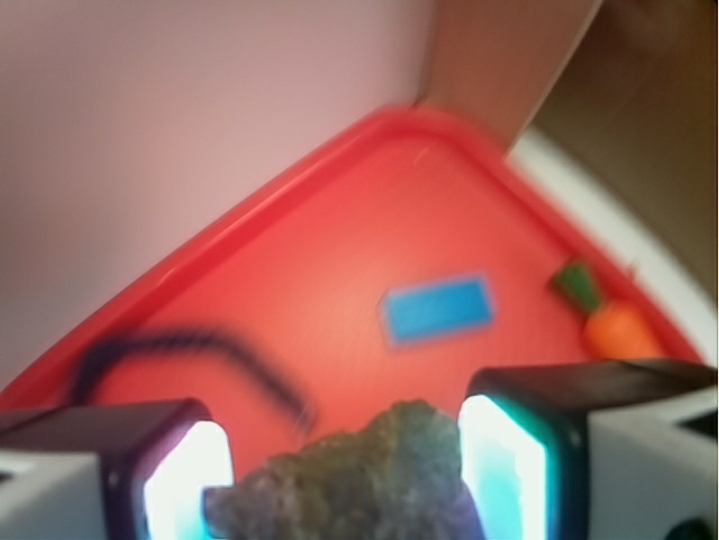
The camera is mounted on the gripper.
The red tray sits 0.262 m from the camera.
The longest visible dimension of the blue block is 0.067 m.
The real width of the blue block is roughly 0.032 m.
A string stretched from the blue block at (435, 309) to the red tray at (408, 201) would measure 0.079 m.
